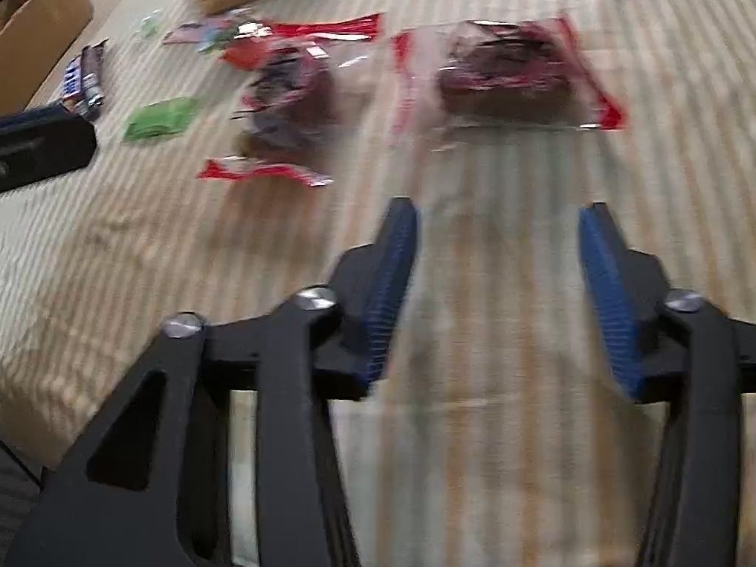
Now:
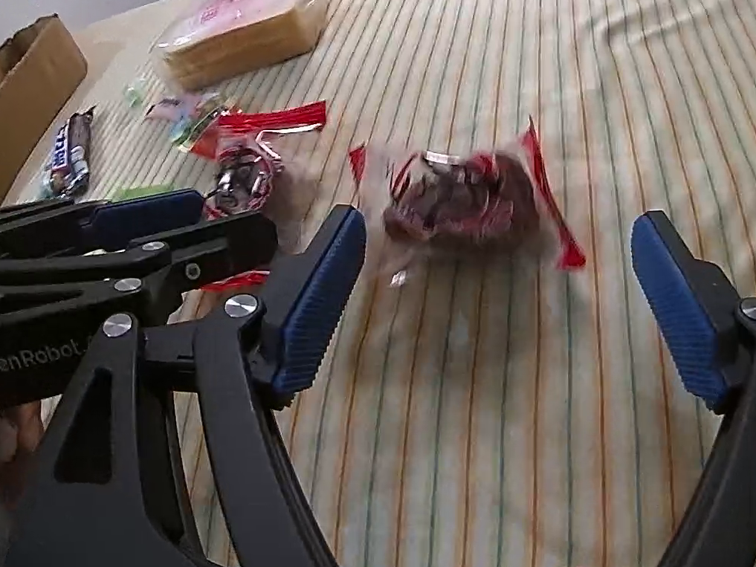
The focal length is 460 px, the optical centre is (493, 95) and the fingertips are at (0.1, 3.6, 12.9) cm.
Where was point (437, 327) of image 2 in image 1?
[486, 186]
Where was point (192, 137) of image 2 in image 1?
[221, 45]
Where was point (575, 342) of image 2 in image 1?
[618, 196]
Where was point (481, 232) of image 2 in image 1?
[533, 86]
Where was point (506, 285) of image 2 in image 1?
[548, 147]
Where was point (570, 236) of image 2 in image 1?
[605, 100]
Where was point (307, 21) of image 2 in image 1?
out of view
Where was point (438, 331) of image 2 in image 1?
[488, 190]
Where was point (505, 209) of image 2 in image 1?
[552, 69]
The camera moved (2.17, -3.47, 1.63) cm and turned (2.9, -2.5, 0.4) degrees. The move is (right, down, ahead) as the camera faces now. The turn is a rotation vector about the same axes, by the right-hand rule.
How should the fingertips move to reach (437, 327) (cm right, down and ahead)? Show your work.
Match in image 1: (486, 186)
Lens distortion: too large to triangulate
Depth: about 13.0 cm
Right of the camera: about -1.7 cm
Down from the camera: about 7.3 cm
Offset = (right, down, depth) - fingertips = (-1.7, 7.3, 13.0) - (0.1, 3.6, 12.9) = (-1.8, 3.7, 0.1) cm
Would closing now pinch that exact spot? no
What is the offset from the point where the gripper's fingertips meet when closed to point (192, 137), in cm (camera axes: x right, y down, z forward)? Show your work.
Match in image 1: (221, 45)
Lens distortion: too large to triangulate
Depth: about 19.2 cm
Right of the camera: about -14.9 cm
Down from the camera: about 2.1 cm
Offset = (right, down, depth) - fingertips = (-14.9, 2.1, 19.2) - (0.1, 3.6, 12.9) = (-15.0, -1.5, 6.3) cm
Would closing now pinch that exact spot? no
